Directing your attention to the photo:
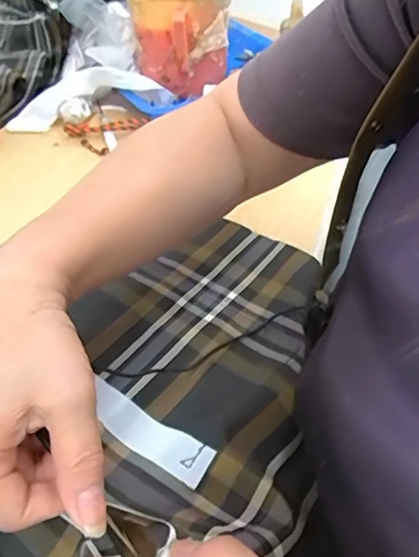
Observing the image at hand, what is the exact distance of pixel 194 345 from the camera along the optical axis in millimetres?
371

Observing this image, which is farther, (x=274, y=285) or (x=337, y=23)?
(x=274, y=285)

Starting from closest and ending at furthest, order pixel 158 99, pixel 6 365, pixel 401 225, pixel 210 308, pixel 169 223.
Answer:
pixel 6 365 < pixel 401 225 < pixel 169 223 < pixel 210 308 < pixel 158 99

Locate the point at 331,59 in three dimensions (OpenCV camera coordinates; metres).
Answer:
(0.066, -0.119, 0.275)

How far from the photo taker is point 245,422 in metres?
0.32

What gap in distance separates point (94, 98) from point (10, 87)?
0.11 metres

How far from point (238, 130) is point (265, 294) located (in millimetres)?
133

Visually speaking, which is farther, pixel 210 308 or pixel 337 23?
pixel 210 308

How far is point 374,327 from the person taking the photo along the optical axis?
245mm

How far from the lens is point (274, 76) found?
11.62 inches

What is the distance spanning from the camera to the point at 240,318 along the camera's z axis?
0.38m

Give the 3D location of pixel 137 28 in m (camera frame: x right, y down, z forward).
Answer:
(-0.083, -0.288, 0.577)

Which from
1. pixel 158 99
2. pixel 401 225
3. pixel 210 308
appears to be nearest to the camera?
pixel 401 225

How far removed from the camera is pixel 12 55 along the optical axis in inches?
26.92

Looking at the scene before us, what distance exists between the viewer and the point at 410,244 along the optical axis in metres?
0.24

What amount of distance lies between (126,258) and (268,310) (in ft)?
0.48

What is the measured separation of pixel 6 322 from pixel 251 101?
18.8cm

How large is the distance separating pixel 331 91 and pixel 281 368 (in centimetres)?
17.7

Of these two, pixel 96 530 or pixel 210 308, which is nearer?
pixel 96 530

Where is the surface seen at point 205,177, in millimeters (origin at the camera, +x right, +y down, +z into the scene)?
(-3, -62, 316)

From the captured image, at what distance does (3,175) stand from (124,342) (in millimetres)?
277

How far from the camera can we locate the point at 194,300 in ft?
1.32

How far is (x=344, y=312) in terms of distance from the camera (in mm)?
275
